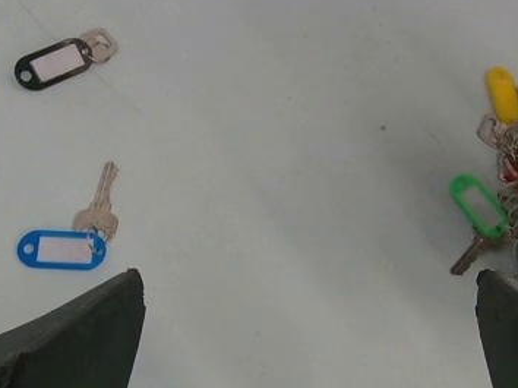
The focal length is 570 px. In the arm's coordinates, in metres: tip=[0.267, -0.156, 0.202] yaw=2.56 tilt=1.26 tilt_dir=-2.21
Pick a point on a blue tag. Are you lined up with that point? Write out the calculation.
Blue tag: pixel (43, 249)
Going straight down, the gripper lands at: (257, 370)
Gap right in the picture ≈ -0.123 m
Gap up in the picture ≈ 0.064 m
Picture right, in the arm's axes = (cos(yaw), sin(yaw)) = (cos(2.56), sin(2.56)) = (-0.836, 0.549)
Picture up, in the arm's axes = (-sin(yaw), cos(yaw)) = (-0.549, -0.836)
Move = gap right * picture right + gap up * picture up = -0.123 * (-0.836, 0.549) + 0.064 * (-0.549, -0.836) = (0.068, -0.121) m
Goal = tip + move = (0.267, -0.156) + (0.068, -0.121) = (0.335, -0.277) m
Distance to move = sqrt(0.068^2 + (-0.121)^2) = 0.139 m
Lined up (within 0.02 m)? 0.139 >= 0.02, so no
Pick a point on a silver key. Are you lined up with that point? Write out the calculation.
Silver key: pixel (98, 220)
Going straight down, the gripper lands at: (257, 370)
Gap right in the picture ≈ -0.095 m
Gap up in the picture ≈ 0.083 m
Picture right, in the arm's axes = (cos(yaw), sin(yaw)) = (cos(2.56), sin(2.56)) = (-0.836, 0.549)
Picture up, in the arm's axes = (-sin(yaw), cos(yaw)) = (-0.549, -0.836)
Move = gap right * picture right + gap up * picture up = -0.095 * (-0.836, 0.549) + 0.083 * (-0.549, -0.836) = (0.034, -0.122) m
Goal = tip + move = (0.267, -0.156) + (0.034, -0.122) = (0.301, -0.278) m
Distance to move = sqrt(0.034^2 + (-0.122)^2) = 0.127 m
Lined up (within 0.02 m)? 0.127 >= 0.02, so no
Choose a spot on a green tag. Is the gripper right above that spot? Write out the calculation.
Green tag: pixel (479, 205)
Going straight down, the gripper lands at: (257, 370)
Gap right in the picture ≈ 0.148 m
Gap up in the picture ≈ 0.110 m
Picture right, in the arm's axes = (cos(yaw), sin(yaw)) = (cos(2.56), sin(2.56)) = (-0.836, 0.549)
Picture up, in the arm's axes = (-sin(yaw), cos(yaw)) = (-0.549, -0.836)
Move = gap right * picture right + gap up * picture up = 0.148 * (-0.836, 0.549) + 0.110 * (-0.549, -0.836) = (-0.184, -0.011) m
Goal = tip + move = (0.267, -0.156) + (-0.184, -0.011) = (0.083, -0.167) m
Distance to move = sqrt((-0.184)^2 + (-0.011)^2) = 0.184 m
Lined up (within 0.02 m)? 0.184 >= 0.02, so no
